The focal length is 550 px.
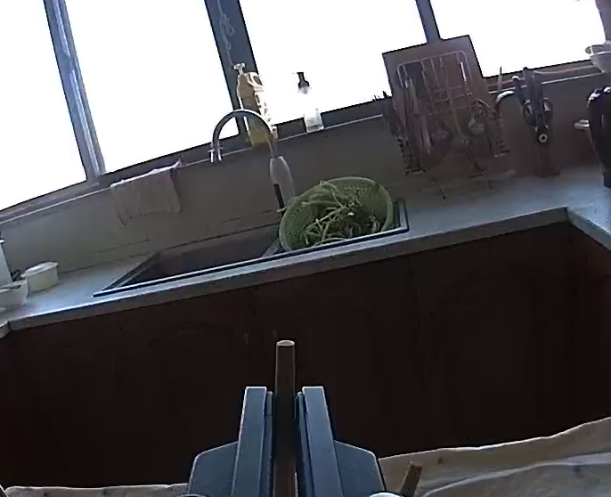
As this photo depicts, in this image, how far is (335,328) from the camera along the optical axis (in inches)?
47.62

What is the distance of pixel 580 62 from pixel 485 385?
1142 mm

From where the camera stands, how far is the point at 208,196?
5.711 ft

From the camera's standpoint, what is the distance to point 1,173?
2058 millimetres

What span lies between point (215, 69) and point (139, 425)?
1218 millimetres

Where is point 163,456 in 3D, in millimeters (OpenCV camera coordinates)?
(-381, 563, 1377)

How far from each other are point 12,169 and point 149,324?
126.2 cm

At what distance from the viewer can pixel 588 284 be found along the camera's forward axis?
99.4 centimetres

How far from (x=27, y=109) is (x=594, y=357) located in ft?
6.991

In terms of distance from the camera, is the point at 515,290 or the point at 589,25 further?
the point at 589,25

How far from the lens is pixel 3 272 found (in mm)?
1642

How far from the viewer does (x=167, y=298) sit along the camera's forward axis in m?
1.248

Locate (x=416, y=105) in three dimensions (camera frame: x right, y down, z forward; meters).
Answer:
(0.299, -0.383, 1.421)

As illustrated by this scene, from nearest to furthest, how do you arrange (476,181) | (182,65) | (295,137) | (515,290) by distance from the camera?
(515,290) < (476,181) < (295,137) < (182,65)

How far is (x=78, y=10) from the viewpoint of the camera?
1877 millimetres

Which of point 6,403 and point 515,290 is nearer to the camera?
point 515,290

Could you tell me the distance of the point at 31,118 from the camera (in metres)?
1.983

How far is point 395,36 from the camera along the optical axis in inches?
67.91

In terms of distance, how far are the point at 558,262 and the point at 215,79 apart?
4.312 feet

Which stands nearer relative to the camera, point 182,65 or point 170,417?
point 170,417

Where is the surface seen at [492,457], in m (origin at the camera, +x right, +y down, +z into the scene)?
(0.164, 0.180, 0.435)

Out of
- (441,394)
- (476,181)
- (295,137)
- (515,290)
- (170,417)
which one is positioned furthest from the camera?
(295,137)

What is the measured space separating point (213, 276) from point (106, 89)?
110.4 centimetres
